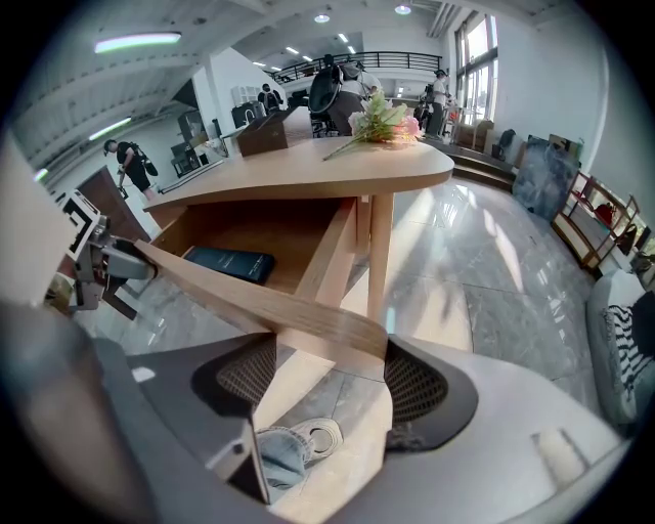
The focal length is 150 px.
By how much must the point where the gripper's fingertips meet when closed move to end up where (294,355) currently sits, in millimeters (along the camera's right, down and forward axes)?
(-100, 235, 306)

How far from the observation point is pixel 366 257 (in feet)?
2.128

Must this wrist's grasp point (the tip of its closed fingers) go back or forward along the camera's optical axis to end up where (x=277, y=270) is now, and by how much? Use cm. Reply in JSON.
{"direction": "forward", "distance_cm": 8.3}

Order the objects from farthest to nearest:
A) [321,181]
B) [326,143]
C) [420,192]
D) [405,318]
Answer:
[420,192] > [405,318] > [326,143] > [321,181]

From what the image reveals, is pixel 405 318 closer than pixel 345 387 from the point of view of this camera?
No

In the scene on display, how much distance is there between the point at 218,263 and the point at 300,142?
42.4 cm

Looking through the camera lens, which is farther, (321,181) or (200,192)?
(200,192)

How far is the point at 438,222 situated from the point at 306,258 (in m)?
0.914

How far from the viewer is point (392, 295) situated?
1.690 ft

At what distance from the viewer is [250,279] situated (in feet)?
0.540

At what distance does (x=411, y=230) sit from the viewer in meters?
0.747

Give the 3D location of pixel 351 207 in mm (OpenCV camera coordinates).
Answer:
(23, -56, 158)

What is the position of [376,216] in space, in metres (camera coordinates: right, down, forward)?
(0.060, -0.056, 0.191)

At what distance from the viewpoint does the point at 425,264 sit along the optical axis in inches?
23.17

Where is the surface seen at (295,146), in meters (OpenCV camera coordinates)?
(-0.092, -0.301, 0.351)

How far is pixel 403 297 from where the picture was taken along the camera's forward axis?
0.504 m

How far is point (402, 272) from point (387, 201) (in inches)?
18.66

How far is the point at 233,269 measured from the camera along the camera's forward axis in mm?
168

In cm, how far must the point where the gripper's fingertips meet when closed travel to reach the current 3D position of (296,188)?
12.1

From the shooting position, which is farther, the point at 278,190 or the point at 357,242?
the point at 357,242

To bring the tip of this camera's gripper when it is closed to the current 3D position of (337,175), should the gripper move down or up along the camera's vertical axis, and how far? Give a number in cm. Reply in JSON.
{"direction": "up", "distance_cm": 12.9}

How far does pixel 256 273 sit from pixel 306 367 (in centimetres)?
36.7

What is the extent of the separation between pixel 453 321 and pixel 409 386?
520 mm

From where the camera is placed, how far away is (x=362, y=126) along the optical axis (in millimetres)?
278

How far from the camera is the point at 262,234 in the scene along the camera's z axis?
0.251 meters

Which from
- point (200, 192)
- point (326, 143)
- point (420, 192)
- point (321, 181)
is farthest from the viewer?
point (420, 192)

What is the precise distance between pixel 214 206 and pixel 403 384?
0.428 metres
